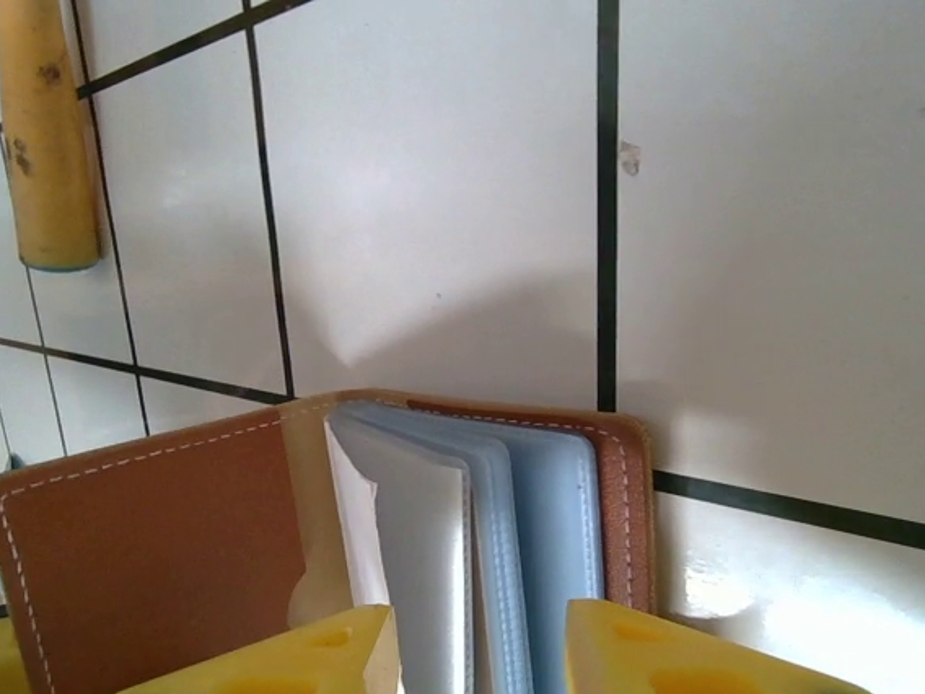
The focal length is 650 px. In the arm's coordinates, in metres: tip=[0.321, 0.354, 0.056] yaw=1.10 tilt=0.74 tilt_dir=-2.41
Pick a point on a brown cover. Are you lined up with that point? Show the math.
Brown cover: pixel (153, 554)
Where the gripper would land if it went straight down: (568, 574)
Offset right in the picture ~ -0.074 m
Offset up in the picture ~ -0.004 m
Picture right, in the arm's axes = (cos(yaw), sin(yaw)) = (cos(1.10), sin(1.10)) = (0.454, 0.891)
Picture up, in the arm's axes = (-sin(yaw), cos(yaw)) = (-0.891, 0.454)
Move = offset right * picture right + offset up * picture up = -0.074 * (0.454, 0.891) + (-0.004) * (-0.891, 0.454) = (-0.030, -0.068) m
New position = tip + move = (0.321, 0.354) + (-0.030, -0.068) = (0.291, 0.286) m
Distance to move = sqrt((-0.030)**2 + (-0.068)**2) = 0.074 m
Lined up (within 0.02 m)? 0.074 >= 0.02, so no
